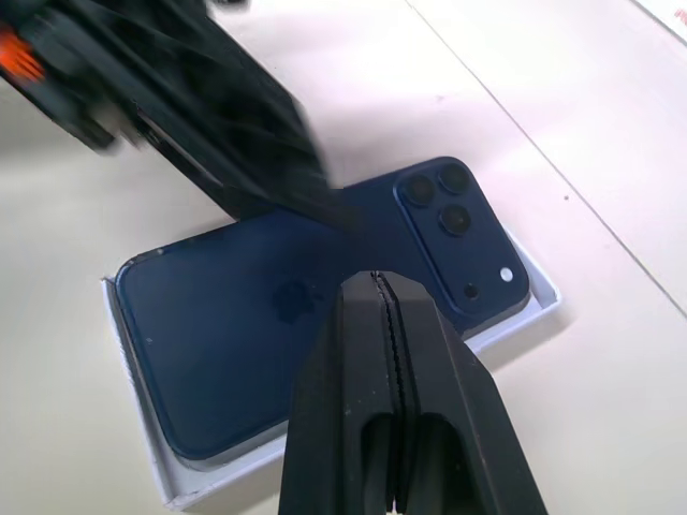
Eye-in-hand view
1. Work out how far the spot at pixel [142, 268] is from the camera's viewpoint. Give it in millimeters. Leave out the unit.
153
2. how far the spot at pixel [637, 24] from the spot at pixel [618, 218]
Give it in millimeters. Leave out the unit.
266
3. Please verify whether the lens is less than 160 mm from the spot at pixel [637, 24].
no
4. I'm wondering how far the spot at pixel [142, 268] is from the spot at pixel [572, 235]. Give it in millimeters. Leave out the unit.
224
5. What's the distance from my viewpoint to the spot at pixel [398, 191] in millimeters? Leave out the unit.
188
6. Along the viewing direction, how far away is the spot at pixel [618, 218] in millimeters? Leave out the unit.
254
